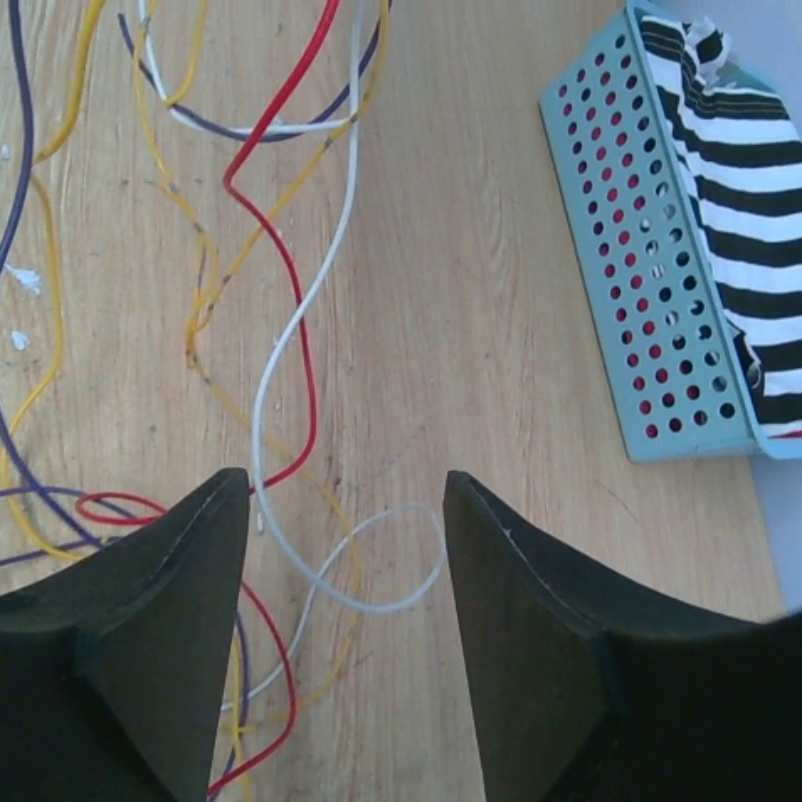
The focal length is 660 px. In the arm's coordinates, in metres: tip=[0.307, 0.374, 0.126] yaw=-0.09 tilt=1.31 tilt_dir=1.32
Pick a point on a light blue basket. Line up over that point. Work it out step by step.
Light blue basket: pixel (681, 394)
Going straight down, the gripper lands at: (181, 557)
Offset right in the image ≈ 0.262 m
Offset up in the image ≈ 0.109 m
Image right, in the arm's axes = (cos(yaw), sin(yaw)) = (cos(-0.09), sin(-0.09)) = (0.996, -0.090)
Image up, in the arm's axes = (-sin(yaw), cos(yaw)) = (0.090, 0.996)
Move = offset right · image right + offset up · image up = 0.262 · (0.996, -0.090) + 0.109 · (0.090, 0.996) = (0.271, 0.085) m
Target = tip + move = (0.307, 0.374) + (0.271, 0.085) = (0.578, 0.459) m
Length of the move = √(0.271² + 0.085²) = 0.284 m
Lined up before moving (within 0.02 m)? 0.284 ≥ 0.02, so no
